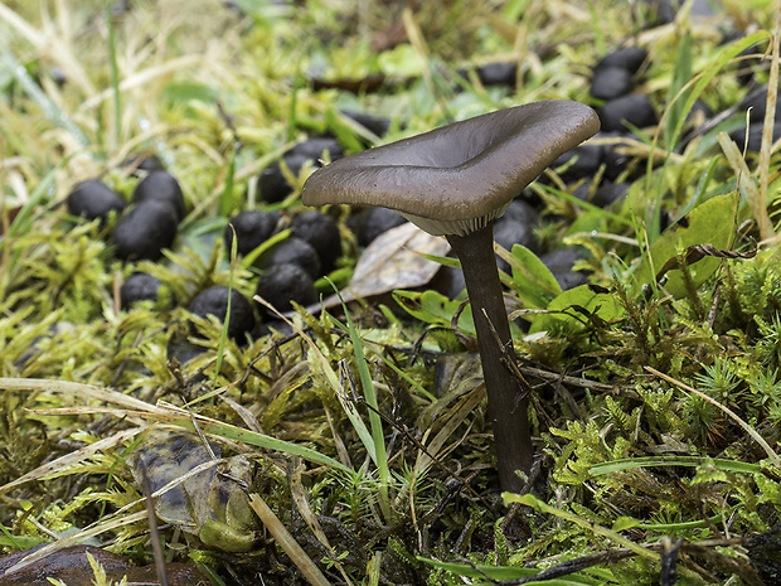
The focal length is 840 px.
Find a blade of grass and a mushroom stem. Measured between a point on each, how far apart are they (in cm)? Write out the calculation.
Blade of grass: at (372, 411), depth ≈ 14.0 cm
Mushroom stem: at (495, 356), depth ≈ 14.1 cm
Difference across the image ≈ 2.3 cm
Depth difference = 14.1 - 14.0 = 0.1 cm
Total distance = √(difference across the image² + depth difference²) = √(2.3² + 0.1²) = 2.3 cm
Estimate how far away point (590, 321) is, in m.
0.158
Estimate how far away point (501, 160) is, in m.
0.120
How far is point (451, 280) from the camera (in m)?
0.195
